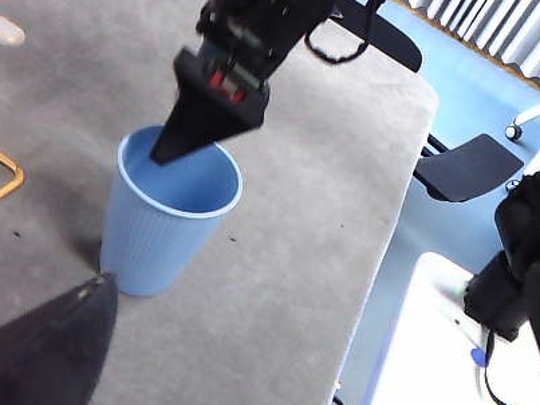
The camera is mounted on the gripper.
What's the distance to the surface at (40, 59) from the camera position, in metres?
Somewhere near 0.606 m.
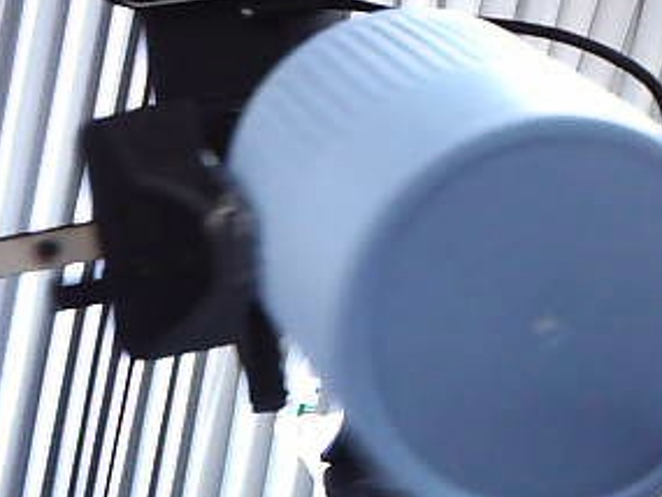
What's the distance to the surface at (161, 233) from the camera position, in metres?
Somewhere near 0.232 m.
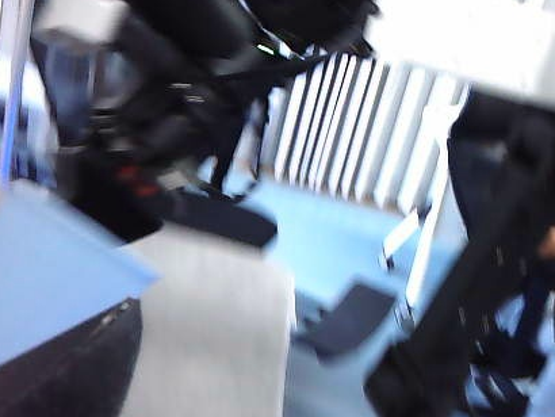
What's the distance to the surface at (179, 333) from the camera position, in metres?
Somewhere near 0.765 m.
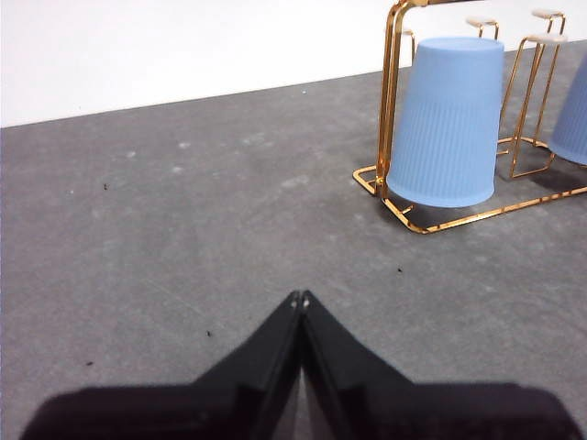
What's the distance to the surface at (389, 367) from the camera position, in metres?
Somewhere near 0.084 m.
